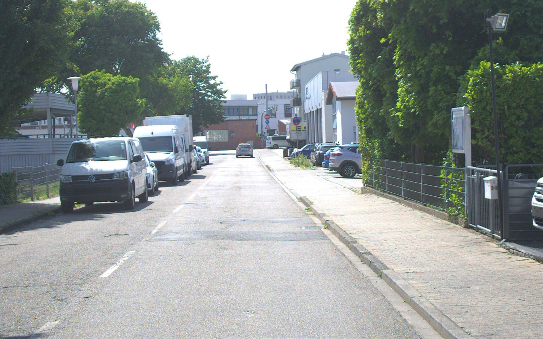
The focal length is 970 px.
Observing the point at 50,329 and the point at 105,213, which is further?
the point at 105,213

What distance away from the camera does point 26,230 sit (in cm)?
2050

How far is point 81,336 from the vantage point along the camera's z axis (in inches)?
319

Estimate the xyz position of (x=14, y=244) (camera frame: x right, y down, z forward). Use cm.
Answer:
(-454, 139, 1724)

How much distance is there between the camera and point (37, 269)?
1309 centimetres

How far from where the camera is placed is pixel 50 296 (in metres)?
10.6

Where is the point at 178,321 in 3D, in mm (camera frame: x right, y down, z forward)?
(-838, 1414, 8851)

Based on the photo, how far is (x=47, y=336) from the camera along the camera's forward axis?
8.24 m

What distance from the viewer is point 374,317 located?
29.9ft

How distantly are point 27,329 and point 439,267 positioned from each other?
5.56m

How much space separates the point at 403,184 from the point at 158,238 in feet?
28.5

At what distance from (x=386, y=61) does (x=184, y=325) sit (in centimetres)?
1775

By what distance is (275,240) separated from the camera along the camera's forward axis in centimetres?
1658

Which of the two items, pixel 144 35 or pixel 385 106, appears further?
pixel 144 35

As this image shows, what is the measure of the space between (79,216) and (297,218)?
5.77m

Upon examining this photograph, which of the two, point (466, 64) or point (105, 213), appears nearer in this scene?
point (466, 64)

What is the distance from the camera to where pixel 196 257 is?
1401 centimetres

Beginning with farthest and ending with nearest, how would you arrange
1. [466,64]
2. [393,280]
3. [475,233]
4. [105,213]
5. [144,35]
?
[144,35]
[105,213]
[466,64]
[475,233]
[393,280]

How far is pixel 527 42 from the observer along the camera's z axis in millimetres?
17811

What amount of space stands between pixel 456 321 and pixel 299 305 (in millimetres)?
1861

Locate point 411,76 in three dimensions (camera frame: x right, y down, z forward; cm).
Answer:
(313, -197, 2138)

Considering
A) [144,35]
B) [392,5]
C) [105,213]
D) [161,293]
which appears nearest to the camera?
[161,293]

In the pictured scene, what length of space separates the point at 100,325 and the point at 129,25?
5652 cm
